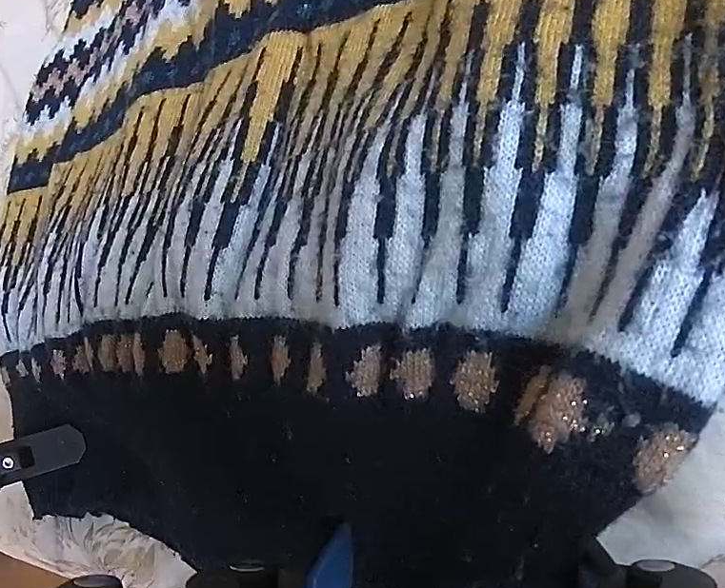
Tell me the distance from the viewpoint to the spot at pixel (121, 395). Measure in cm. 23.1 cm.
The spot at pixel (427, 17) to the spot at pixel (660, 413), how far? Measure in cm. 10.9 cm.
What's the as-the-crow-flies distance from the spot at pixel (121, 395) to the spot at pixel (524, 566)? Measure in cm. 16.0 cm.
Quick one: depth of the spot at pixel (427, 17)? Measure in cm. 16.3 cm.
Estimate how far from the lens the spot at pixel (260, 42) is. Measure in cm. 20.6 cm.
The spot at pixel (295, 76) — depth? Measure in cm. 19.8 cm.
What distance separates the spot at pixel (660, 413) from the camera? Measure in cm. 10.5 cm.
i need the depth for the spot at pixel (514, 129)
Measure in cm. 13.2 cm.
